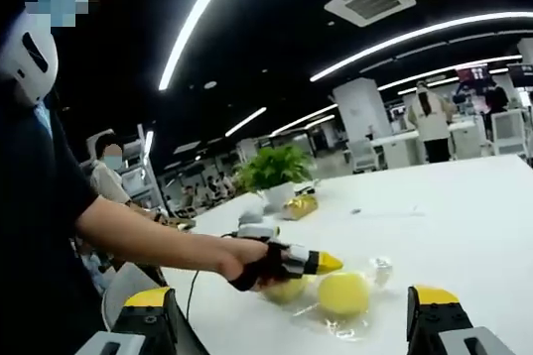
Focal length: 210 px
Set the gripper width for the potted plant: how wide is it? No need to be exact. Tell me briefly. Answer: My estimate is 29 cm.
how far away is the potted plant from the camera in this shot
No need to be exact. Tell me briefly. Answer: It's 94 cm away.
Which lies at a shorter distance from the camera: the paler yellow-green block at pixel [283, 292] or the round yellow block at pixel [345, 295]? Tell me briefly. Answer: The round yellow block.
